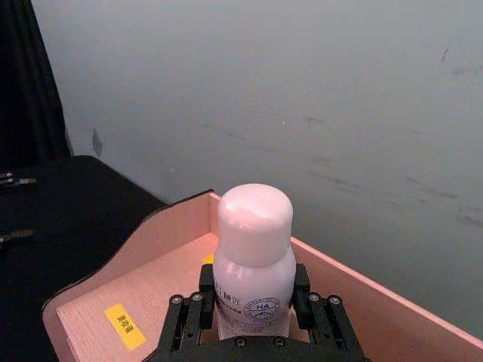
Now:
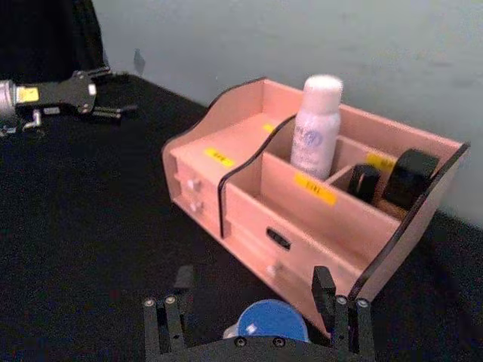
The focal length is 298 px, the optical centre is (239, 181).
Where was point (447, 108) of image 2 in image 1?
[458, 252]
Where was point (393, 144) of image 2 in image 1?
[386, 320]
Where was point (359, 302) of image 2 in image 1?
on the gripper
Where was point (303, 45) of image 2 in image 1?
[264, 148]
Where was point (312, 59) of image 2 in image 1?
[275, 165]
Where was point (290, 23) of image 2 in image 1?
[248, 121]
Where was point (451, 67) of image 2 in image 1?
[457, 199]
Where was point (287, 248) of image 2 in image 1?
out of view
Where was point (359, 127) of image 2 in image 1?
[334, 283]
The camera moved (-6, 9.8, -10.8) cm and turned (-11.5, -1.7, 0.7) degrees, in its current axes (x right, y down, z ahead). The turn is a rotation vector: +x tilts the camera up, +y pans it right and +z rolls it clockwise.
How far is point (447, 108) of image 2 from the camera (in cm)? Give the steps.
Same point in image 1: (458, 252)
Lens distortion: small
Corrected for the turn = (458, 252) rotated by (11.5, 1.7, -0.7) degrees = (466, 189)
Disparity in y = 189 - 108 = 81 px
Pixels from centre = 189 - 181 = 8 px
Depth = (focal length * move down - pixels from centre * move ahead) / disparity = (298 * 9.8 - 8 * (-10.8)) / 81 = (2920.4 - (-86.4)) / 81 = 3006.8 / 81 = 37.1 cm
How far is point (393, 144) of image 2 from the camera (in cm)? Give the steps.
Same point in image 1: (386, 320)
Lens distortion: small
Corrected for the turn = (386, 320) rotated by (11.5, 1.7, -0.7) degrees = (388, 252)
Disparity in y = 252 - 144 = 108 px
Pixels from centre = 252 - 181 = 71 px
Depth = (focal length * move down - pixels from centre * move ahead) / disparity = (298 * 9.8 - 71 * (-10.8)) / 108 = (2920.4 - (-766.8)) / 108 = 3687.2 / 108 = 34.1 cm
